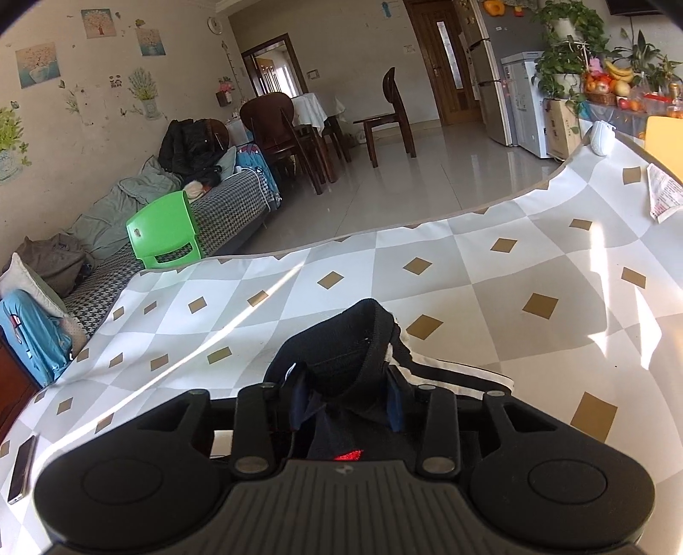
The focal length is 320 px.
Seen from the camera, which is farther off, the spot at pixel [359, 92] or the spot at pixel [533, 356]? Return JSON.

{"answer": "spot at pixel [359, 92]"}

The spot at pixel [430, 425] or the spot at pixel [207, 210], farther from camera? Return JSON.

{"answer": "spot at pixel [207, 210]"}

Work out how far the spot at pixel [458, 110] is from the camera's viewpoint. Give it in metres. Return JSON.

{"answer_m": 3.77}

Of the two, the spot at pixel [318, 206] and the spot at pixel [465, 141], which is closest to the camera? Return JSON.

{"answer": "spot at pixel [318, 206]"}

